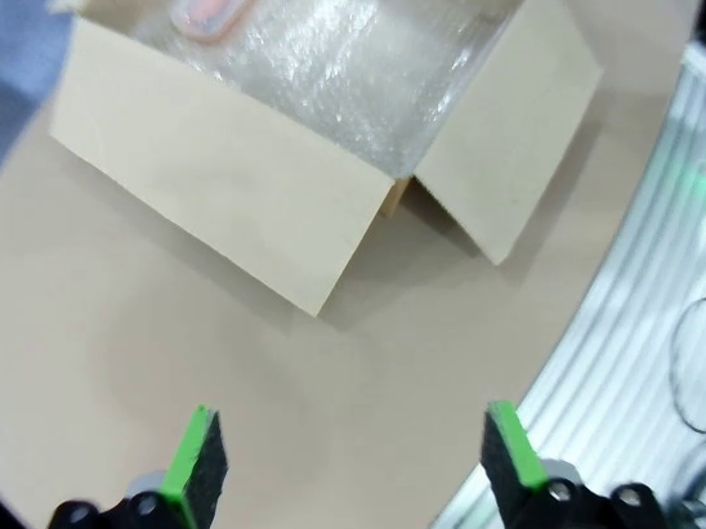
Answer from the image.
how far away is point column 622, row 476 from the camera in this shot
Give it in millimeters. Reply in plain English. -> The depth is 516mm.
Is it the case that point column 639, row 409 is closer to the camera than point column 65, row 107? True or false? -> False
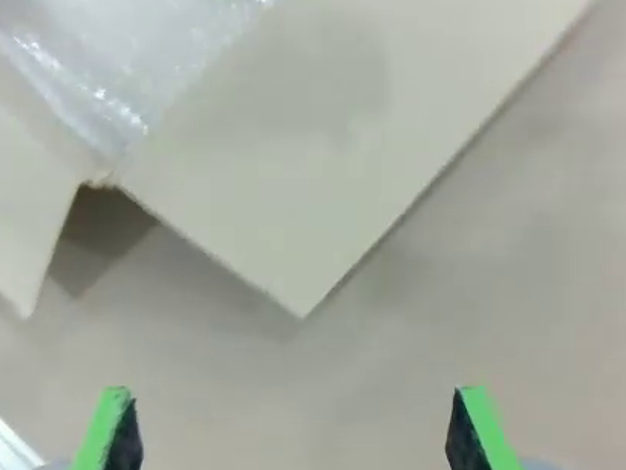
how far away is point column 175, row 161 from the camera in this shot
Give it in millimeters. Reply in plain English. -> The depth is 239mm.
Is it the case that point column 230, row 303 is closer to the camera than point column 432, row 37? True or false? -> False
